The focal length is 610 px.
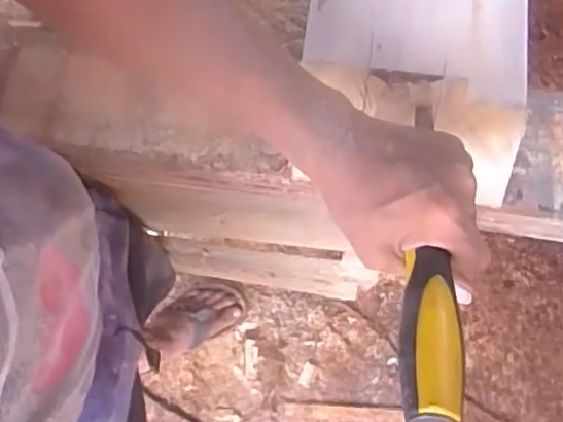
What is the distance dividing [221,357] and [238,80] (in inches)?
38.45

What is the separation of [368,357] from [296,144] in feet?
3.15

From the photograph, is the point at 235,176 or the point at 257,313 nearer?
the point at 235,176

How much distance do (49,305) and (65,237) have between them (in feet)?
0.14

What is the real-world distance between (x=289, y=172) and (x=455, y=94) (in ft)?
0.47

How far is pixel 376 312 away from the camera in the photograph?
125.8cm

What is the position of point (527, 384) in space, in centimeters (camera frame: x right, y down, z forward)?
(48.8, 33.8, 124.9)

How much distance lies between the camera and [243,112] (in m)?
0.35

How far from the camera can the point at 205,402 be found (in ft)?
4.03

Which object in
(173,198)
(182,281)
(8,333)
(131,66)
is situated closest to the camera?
(8,333)

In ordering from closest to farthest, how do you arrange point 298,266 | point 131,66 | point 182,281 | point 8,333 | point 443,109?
point 8,333, point 131,66, point 443,109, point 298,266, point 182,281

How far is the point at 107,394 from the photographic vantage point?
1.668 ft

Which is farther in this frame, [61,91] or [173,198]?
[173,198]

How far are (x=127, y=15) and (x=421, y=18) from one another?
237 millimetres

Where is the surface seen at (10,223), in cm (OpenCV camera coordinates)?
(-14.3, 0.6, 32.6)

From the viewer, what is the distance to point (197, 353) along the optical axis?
1254 millimetres

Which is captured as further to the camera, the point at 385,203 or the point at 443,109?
the point at 443,109

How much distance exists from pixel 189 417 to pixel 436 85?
3.147 ft

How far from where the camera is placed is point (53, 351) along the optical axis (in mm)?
352

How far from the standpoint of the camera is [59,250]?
360 mm

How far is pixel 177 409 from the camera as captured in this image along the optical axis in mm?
1226

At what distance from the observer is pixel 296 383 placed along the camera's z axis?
1234 millimetres

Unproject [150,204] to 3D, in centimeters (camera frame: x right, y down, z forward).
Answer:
(-13.0, -0.9, 61.2)
